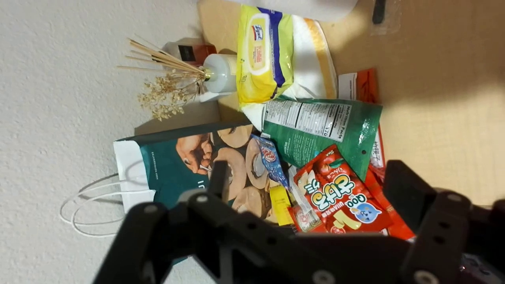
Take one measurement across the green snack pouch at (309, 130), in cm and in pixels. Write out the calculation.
True span ≈ 19.0 cm
Opposite edges: (263, 121), (373, 143)
Span in the image = √((373 − 263)² + (143 − 121)²) = 112 px
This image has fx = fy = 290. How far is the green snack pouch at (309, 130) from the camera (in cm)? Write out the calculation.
Distance = focal length × true span ÷ span in the image = 290 × 19.0 ÷ 112 = 49.2 cm
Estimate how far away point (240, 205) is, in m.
0.559
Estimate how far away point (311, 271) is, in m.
0.071
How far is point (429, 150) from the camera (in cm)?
39.9
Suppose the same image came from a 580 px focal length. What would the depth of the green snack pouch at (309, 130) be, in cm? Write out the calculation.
Distance = focal length × true span ÷ span in the image = 580 × 19.0 ÷ 112 = 98.4 cm
